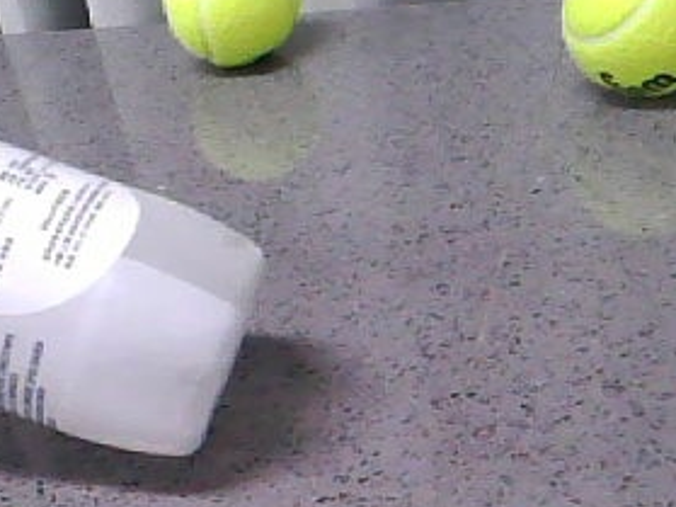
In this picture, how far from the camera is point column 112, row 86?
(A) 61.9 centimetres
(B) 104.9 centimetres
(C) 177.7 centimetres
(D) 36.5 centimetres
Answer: A
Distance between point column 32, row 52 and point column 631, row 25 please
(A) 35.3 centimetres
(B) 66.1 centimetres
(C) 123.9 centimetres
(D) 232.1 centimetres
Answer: A
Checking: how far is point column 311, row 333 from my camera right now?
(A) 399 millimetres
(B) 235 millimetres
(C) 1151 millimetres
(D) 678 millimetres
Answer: A
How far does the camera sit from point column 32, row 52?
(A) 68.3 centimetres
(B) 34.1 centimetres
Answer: A
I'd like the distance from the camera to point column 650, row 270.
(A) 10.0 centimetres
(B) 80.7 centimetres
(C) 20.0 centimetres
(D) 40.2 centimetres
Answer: D
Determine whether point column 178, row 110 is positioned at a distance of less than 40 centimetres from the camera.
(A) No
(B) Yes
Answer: A
